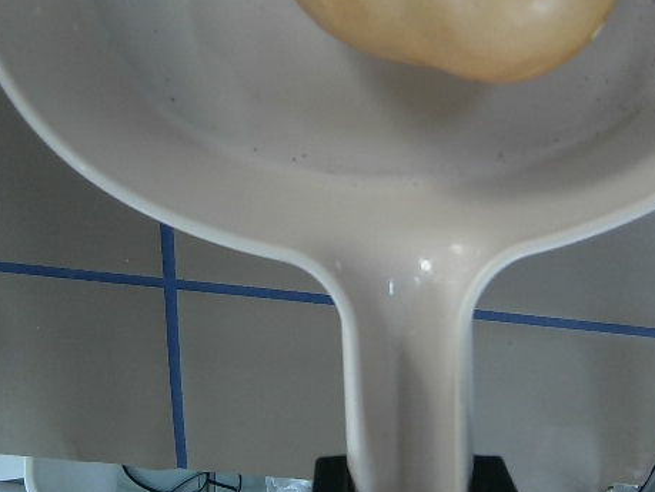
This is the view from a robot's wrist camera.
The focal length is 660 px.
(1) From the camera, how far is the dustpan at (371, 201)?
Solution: 19.1 cm
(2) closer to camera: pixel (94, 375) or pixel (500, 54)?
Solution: pixel (500, 54)
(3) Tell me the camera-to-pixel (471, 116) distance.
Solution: 21.7 cm
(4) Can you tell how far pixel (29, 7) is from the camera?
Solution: 18.3 cm
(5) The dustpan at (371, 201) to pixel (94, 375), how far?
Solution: 48.9 cm
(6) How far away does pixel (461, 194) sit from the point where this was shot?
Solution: 19.1 cm
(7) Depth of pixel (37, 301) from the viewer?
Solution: 56.0 cm
